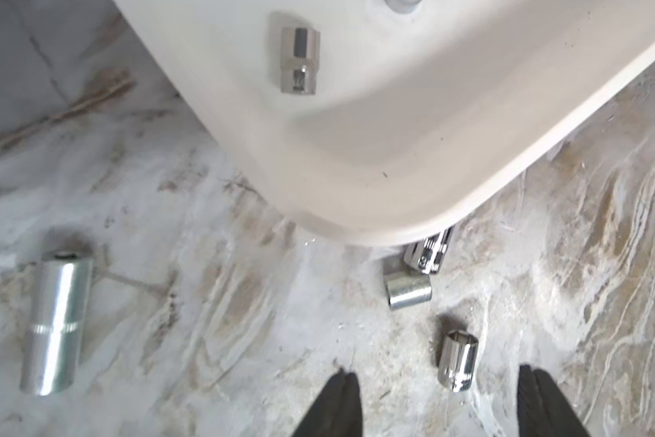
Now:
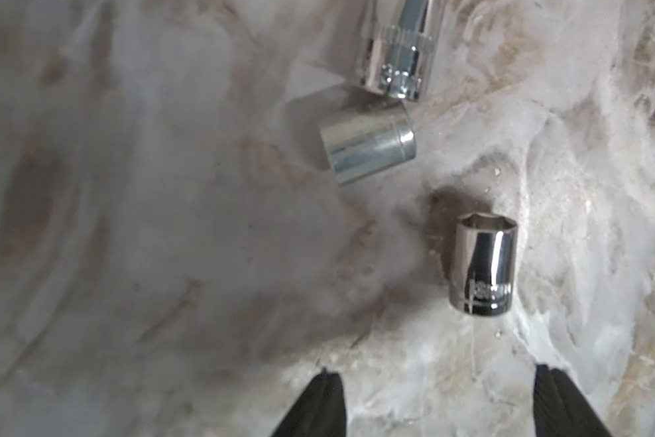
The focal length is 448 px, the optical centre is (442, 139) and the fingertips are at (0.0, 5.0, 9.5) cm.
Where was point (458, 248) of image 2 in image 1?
[444, 349]
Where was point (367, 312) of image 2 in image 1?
[391, 379]
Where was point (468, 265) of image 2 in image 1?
[449, 359]
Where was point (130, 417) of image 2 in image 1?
[262, 420]
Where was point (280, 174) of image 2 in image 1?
[359, 298]
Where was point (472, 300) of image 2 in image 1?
[449, 380]
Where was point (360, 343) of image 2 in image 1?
[385, 396]
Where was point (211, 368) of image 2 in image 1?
[306, 398]
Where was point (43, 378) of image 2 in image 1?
[226, 391]
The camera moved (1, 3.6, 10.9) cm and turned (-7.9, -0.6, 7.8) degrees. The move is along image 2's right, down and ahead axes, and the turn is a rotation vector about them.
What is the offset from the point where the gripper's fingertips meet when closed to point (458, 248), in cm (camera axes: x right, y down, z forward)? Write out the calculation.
Match in image 1: (444, 349)
Lens distortion: small, but non-square pixels can throw off triangulation
Depth ≈ 11.2 cm
Right of the camera ≈ 0.4 cm
Down from the camera ≈ 2.5 cm
From the fingertips = (right, down, depth) - fingertips = (0.4, 2.5, 11.2) - (0.0, 5.0, 9.5) = (0.4, -2.5, 1.7) cm
Between the fingers? no
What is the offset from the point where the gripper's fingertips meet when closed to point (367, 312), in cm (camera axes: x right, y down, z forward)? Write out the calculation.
Match in image 1: (391, 379)
Lens distortion: small, but non-square pixels can throw off triangulation
Depth ≈ 11.8 cm
Right of the camera ≈ -2.0 cm
Down from the camera ≈ 4.3 cm
From the fingertips = (right, down, depth) - fingertips = (-2.0, 4.3, 11.8) - (0.0, 5.0, 9.5) = (-2.0, -0.7, 2.3) cm
Between the fingers? no
